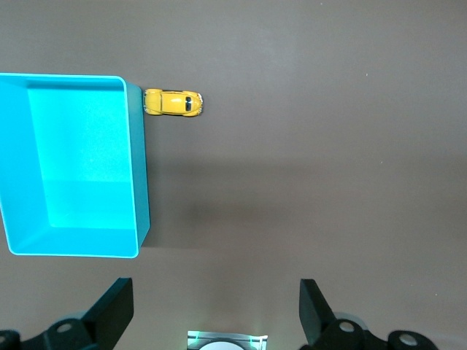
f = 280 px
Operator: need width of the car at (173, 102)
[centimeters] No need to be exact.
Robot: 4cm
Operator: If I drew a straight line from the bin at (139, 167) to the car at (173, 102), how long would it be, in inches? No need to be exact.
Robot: 5in
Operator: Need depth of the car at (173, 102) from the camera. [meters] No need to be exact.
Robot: 0.52m
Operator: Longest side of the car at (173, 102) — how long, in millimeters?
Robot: 107mm
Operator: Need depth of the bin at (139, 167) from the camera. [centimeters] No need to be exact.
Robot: 53cm
